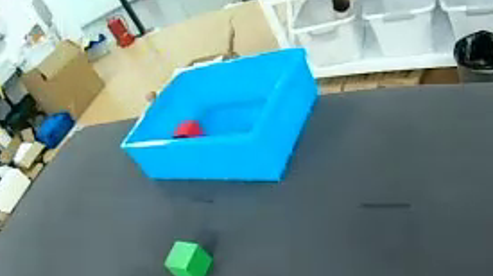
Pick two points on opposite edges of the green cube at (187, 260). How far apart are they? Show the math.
Actual span ≈ 4.7 cm
Opposite edges: (168, 251), (210, 272)
Span in pixels = √((210 - 168)² + (272 - 251)²) = 47 px
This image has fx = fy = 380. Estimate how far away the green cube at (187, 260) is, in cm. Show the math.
Depth = focal length · actual span / span in pixels = 380 · 4.7 / 47 = 38.0 cm
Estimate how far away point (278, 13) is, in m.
1.567
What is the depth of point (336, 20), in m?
1.446
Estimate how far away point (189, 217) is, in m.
0.435
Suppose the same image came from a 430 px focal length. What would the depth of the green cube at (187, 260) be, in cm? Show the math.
Depth = focal length · actual span / span in pixels = 430 · 4.7 / 47 = 43.0 cm
